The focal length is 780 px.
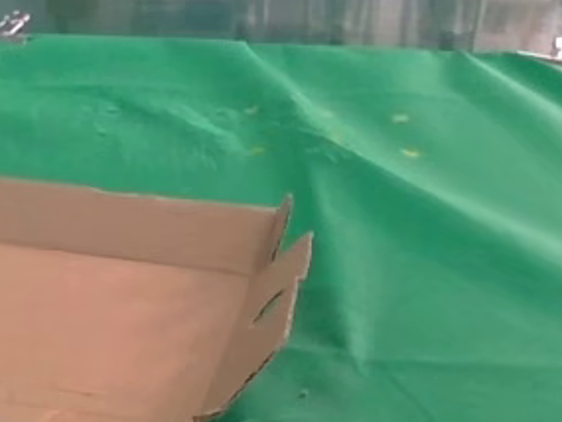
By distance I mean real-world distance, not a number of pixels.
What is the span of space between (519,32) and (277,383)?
2.81 m

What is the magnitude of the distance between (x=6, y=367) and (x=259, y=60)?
1.375 ft

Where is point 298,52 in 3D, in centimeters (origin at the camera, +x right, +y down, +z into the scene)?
(1.4, -14.0, 69.4)

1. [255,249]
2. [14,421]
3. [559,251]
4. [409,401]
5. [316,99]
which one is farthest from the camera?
[316,99]

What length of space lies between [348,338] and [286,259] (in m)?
0.05

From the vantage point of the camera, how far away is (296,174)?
1.655 feet

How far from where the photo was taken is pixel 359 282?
16.14 inches

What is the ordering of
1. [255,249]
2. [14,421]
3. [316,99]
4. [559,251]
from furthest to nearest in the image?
1. [316,99]
2. [559,251]
3. [255,249]
4. [14,421]

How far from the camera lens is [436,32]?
2.88 m

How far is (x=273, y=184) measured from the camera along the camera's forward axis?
495 mm

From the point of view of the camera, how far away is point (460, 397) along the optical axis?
13.61 inches

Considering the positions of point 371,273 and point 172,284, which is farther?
point 371,273

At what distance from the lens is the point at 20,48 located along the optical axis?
0.68 meters

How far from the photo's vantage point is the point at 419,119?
23.02 inches

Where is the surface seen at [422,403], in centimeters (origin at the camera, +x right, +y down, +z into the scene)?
(6.0, 8.3, 34.1)

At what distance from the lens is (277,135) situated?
0.55 meters

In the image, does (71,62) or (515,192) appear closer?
(515,192)

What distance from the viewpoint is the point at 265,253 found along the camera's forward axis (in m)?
0.41

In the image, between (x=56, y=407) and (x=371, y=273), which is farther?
(x=371, y=273)

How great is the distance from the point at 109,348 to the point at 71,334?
0.81 inches

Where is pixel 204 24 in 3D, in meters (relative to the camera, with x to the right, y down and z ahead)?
(-0.288, -0.688, 2.854)

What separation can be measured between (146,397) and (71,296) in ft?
0.31

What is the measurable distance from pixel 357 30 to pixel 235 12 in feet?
1.54
